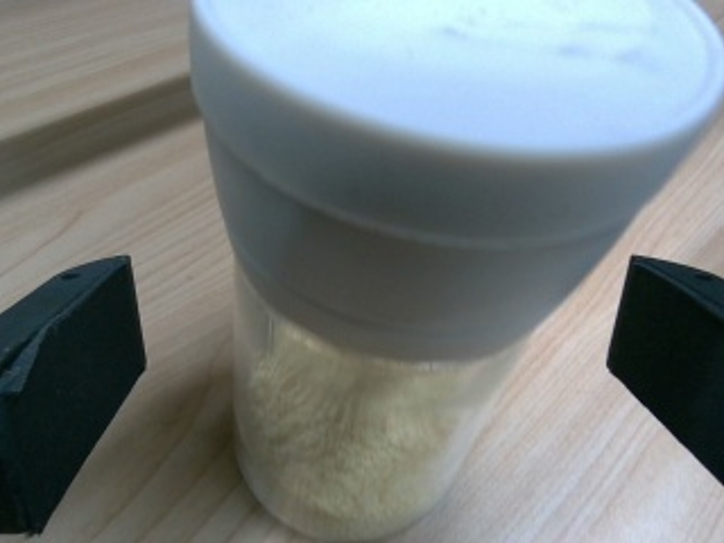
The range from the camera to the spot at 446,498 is 163mm.
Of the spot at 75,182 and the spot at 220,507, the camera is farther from the spot at 75,182.
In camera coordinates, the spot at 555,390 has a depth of 193mm.
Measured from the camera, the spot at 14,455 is 58mm away.
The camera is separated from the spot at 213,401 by 174mm.
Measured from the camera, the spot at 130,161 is 248mm away.
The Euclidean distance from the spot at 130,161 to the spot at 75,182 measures 28mm.
